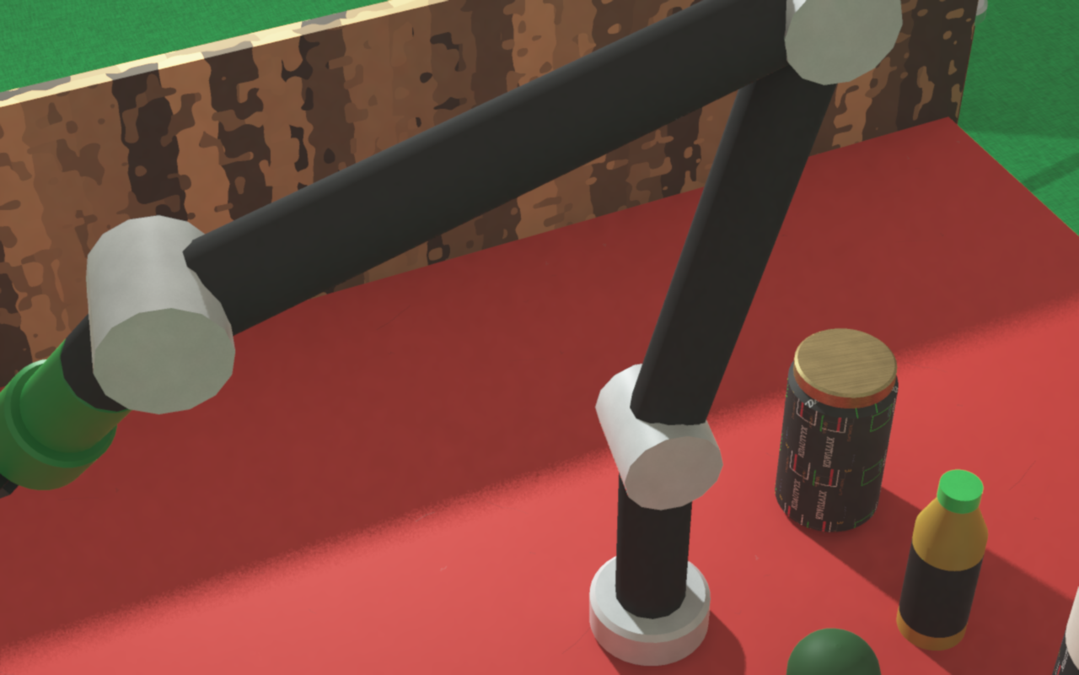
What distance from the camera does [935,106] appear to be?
1798mm

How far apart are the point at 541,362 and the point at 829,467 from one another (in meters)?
0.310

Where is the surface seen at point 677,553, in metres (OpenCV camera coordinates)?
(0.098, 0.153, 1.242)

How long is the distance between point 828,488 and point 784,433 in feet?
0.176

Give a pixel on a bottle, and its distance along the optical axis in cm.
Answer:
[944,564], 123.9 cm

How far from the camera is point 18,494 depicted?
142.8 centimetres

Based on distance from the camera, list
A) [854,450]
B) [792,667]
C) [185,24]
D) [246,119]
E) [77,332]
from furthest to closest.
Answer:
[185,24], [246,119], [854,450], [792,667], [77,332]

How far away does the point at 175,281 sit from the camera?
853mm

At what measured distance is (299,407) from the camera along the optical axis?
4.924 feet

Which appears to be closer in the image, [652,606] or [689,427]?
[689,427]

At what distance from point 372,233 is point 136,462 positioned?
2.089ft

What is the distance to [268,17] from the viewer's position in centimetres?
360.6

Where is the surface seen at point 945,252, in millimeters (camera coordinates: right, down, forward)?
(383, -80, 1650)

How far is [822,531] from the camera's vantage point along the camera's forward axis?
138.3 centimetres

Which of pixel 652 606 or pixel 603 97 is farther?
pixel 652 606

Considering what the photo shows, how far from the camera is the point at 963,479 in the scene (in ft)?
4.015

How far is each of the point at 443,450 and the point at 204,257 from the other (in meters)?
0.614

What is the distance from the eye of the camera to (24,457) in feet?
3.193
